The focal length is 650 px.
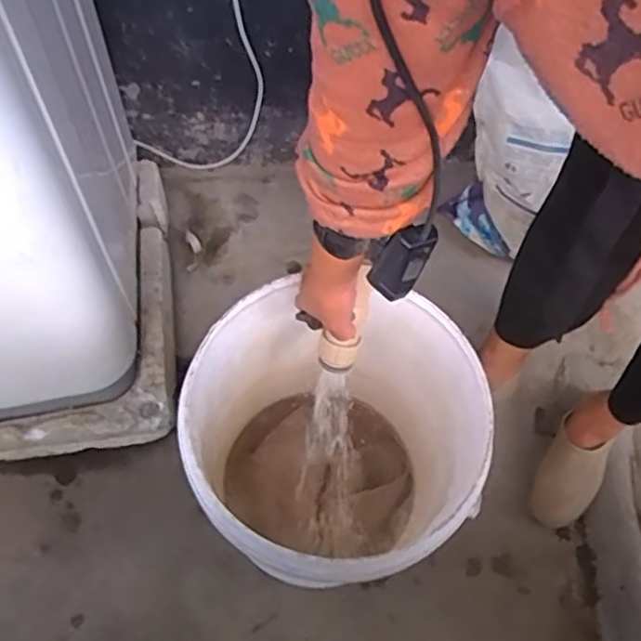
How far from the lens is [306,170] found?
0.451m

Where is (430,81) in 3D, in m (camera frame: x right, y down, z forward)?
(0.058, -0.126, 0.341)

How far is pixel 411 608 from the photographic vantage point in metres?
0.900

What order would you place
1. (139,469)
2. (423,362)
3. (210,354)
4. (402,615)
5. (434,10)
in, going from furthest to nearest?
(139,469)
(402,615)
(423,362)
(210,354)
(434,10)

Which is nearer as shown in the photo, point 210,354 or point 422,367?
point 210,354

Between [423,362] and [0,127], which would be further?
[423,362]

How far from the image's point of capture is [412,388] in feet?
2.787

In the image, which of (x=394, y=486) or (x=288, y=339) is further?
(x=394, y=486)

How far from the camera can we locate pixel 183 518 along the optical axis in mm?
960

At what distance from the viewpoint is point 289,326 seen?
81.4 centimetres

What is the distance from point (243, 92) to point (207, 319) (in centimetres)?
38.1

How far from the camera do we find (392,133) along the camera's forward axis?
38.9 centimetres

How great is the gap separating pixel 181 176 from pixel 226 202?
0.089 metres

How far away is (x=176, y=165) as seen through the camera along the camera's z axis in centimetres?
114.8

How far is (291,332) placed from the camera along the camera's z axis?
826 mm

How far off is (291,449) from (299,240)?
1.328ft

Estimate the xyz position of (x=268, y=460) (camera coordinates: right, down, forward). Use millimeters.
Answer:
(-75, 201, 929)

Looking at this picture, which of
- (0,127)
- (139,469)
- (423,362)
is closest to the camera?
(0,127)

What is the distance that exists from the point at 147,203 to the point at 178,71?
225 millimetres

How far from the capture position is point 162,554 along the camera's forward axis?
94.2 cm

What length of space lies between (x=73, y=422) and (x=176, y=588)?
0.278 m

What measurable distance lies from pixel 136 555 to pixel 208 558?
10.6 cm

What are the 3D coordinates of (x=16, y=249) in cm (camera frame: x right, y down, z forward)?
(-28.4, -6.6, 60.5)
